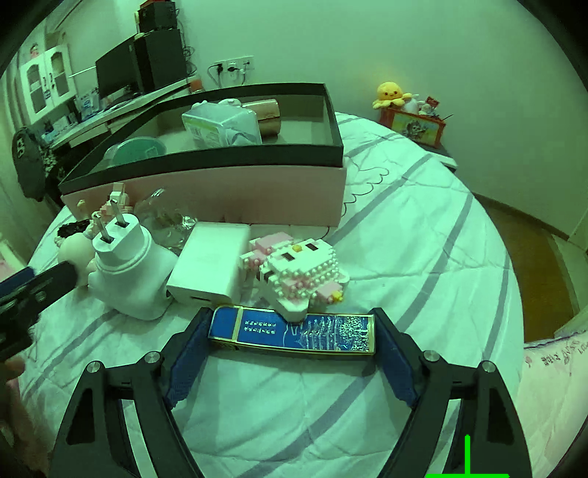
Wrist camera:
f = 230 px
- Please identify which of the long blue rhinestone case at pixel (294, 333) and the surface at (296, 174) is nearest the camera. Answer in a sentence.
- Between the long blue rhinestone case at pixel (294, 333) and the surface at (296, 174), the lens is nearest to the long blue rhinestone case at pixel (294, 333).
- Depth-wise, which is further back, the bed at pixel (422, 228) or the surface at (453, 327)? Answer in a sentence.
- Between the bed at pixel (422, 228) and the surface at (453, 327), the greater distance from the camera belongs to the bed at pixel (422, 228).
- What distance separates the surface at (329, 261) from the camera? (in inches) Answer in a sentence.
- The surface at (329, 261) sits 4 inches from the camera.
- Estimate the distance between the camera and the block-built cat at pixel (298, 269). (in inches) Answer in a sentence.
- The depth at the block-built cat at pixel (298, 269) is 4 inches.
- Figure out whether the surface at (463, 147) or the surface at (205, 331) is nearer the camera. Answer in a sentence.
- Looking at the surface at (205, 331) and the surface at (463, 147), the camera sits closer to the surface at (205, 331).
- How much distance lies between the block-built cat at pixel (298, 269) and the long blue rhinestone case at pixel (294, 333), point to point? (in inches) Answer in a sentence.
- A string stretched from the block-built cat at pixel (298, 269) to the long blue rhinestone case at pixel (294, 333) would measure 1 inch.
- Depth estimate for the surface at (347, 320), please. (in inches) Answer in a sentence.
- Measured from the camera, the surface at (347, 320) is 4 inches away.
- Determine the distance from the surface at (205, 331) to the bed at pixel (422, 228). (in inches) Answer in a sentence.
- The surface at (205, 331) and the bed at pixel (422, 228) are 6 inches apart.
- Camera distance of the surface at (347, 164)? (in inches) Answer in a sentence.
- The surface at (347, 164) has a depth from the camera of 8 inches.
